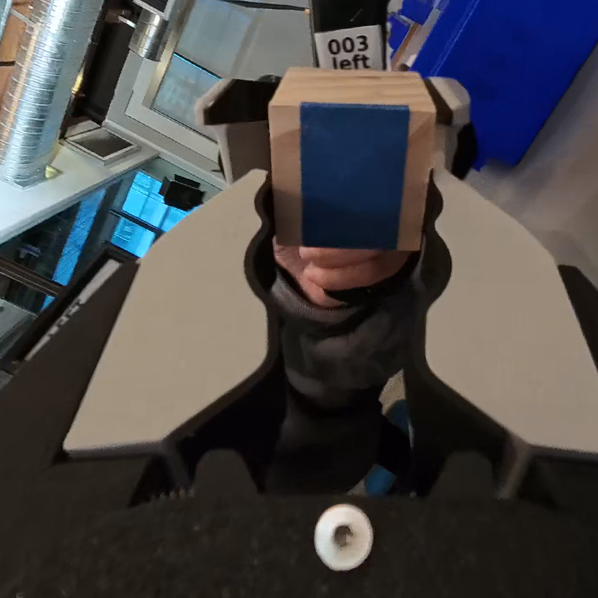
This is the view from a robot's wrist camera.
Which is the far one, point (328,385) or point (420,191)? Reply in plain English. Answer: When point (328,385) and point (420,191) are compared by camera distance, the farther is point (328,385).
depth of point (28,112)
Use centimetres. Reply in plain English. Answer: Relative to the camera, point (28,112) sits at a depth of 350.2 centimetres.
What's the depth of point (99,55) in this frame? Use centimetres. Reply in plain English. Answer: Along the camera's viewing axis, point (99,55) is 472.3 centimetres out.
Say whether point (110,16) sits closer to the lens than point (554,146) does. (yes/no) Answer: no
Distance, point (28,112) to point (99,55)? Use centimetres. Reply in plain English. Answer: The 3D distance between point (28,112) and point (99,55) comes to 167.2 centimetres.
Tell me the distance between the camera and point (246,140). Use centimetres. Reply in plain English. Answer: The distance between the camera and point (246,140) comes out to 19.1 centimetres.
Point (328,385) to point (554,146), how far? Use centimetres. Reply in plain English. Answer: Straight-line distance, point (328,385) to point (554,146): 25.4 centimetres.
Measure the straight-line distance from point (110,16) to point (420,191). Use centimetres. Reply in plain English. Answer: As the crow flies, point (110,16) to point (420,191) is 527.3 centimetres.
